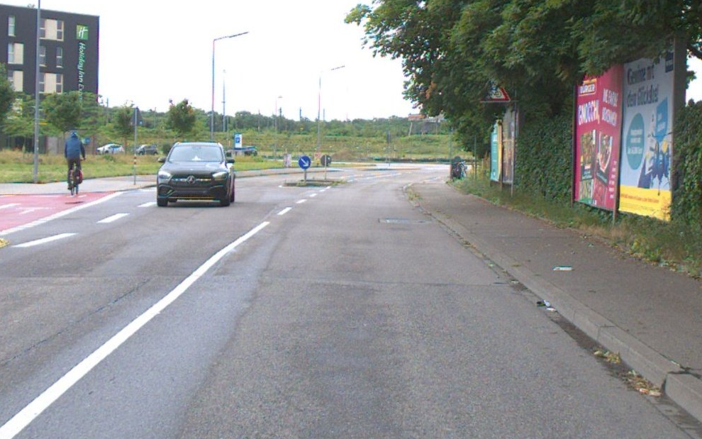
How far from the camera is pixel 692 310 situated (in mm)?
10395

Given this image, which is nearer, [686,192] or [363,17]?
[686,192]

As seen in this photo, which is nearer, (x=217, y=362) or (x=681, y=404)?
(x=681, y=404)

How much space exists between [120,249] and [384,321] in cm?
703

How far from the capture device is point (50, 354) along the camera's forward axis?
838 cm

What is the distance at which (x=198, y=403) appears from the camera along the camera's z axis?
686 centimetres

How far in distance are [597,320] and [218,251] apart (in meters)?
6.96

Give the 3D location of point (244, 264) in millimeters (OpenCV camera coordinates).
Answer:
(-1325, 529, 14406)

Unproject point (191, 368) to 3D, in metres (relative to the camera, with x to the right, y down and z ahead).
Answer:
(-1.09, 0.97, 7.92)

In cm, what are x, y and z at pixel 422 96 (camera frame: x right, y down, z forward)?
(196, -319, 3110)

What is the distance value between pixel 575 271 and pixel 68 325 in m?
6.51

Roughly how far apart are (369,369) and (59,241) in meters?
10.7

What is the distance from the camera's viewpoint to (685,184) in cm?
1636

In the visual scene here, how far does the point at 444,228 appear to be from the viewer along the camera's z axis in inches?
892

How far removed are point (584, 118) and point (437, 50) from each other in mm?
9237

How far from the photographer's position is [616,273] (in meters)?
13.5

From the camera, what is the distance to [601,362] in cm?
849

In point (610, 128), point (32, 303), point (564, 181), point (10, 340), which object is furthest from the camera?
point (564, 181)

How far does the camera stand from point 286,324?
9.94 meters

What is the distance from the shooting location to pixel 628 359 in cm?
863

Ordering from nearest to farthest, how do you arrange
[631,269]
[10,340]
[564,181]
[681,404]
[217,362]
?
[681,404] < [217,362] < [10,340] < [631,269] < [564,181]

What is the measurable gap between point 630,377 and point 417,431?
2.13m

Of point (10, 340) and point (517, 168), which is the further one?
point (517, 168)
